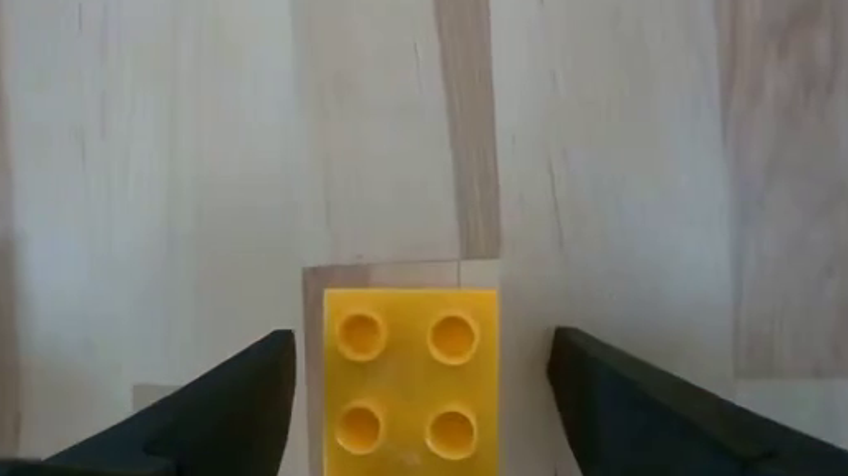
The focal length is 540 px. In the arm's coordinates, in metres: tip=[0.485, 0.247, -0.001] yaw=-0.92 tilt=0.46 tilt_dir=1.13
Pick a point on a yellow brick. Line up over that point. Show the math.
Yellow brick: pixel (412, 420)
Spot straight below the gripper: (429, 352)
Gap right in the image ≈ 0.002 m
Gap up in the image ≈ -0.008 m
Image right, in the arm's axes = (cos(yaw), sin(yaw)) = (cos(-0.92), sin(-0.92)) = (0.606, -0.796)
Image up, in the arm's axes = (-sin(yaw), cos(yaw)) = (0.796, 0.606)
Move = gap right × image right + gap up × image up = 0.002 × (0.606, -0.796) + (-0.008) × (0.796, 0.606) = (-0.005, -0.006) m
New position = tip + move = (0.485, 0.247) + (-0.005, -0.006) = (0.480, 0.241) m
Length of the move = √((-0.005)² + (-0.006)²) = 0.008 m
Lined up before the move (within 0.02 m)? 0.008 < 0.02, so yes
